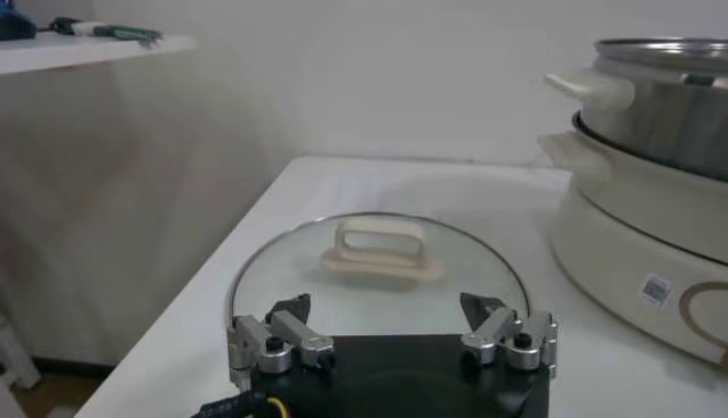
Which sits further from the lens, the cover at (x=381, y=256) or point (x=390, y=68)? point (x=390, y=68)
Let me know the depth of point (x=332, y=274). about 379 millimetres
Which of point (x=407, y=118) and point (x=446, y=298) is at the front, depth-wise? point (x=446, y=298)
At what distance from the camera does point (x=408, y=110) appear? about 649 millimetres
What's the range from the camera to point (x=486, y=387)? about 131 millimetres
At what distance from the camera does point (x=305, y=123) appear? about 682 millimetres
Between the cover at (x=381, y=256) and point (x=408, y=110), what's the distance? about 371 millimetres
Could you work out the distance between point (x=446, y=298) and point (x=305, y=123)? about 451 millimetres
